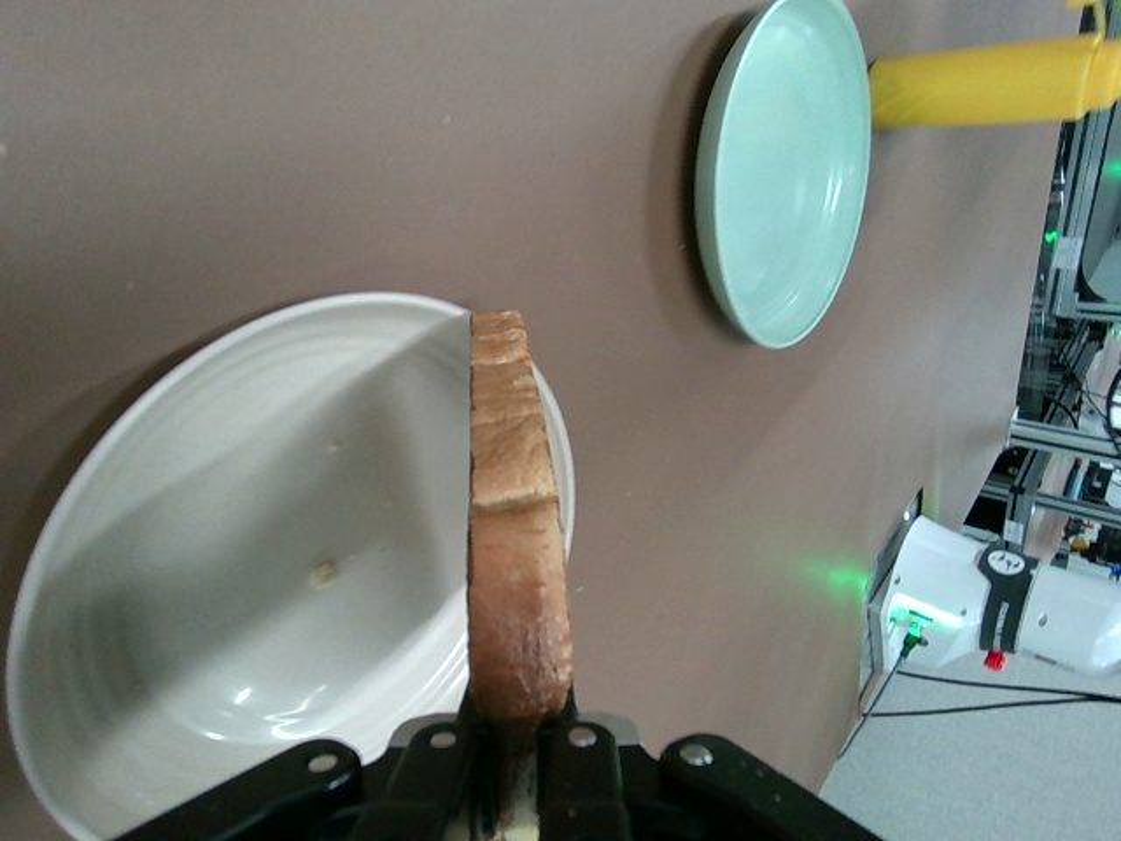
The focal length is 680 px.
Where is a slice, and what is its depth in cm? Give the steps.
Location: (514, 526)
Edge pixels: (470, 525), (561, 522)
Size in the image = sqrt((561 - 470)^2 + (525 - 522)^2) = 91 px
Real size ≈ 1.7 cm
Depth = focal length * real size / size in the image = 680 * 1.7 / 91 = 12.7 cm
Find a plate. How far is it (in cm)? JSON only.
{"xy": [193, 580], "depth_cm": 20.5}
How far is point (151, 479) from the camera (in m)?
0.19
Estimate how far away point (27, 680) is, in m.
0.17
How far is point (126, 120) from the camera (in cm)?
17.4
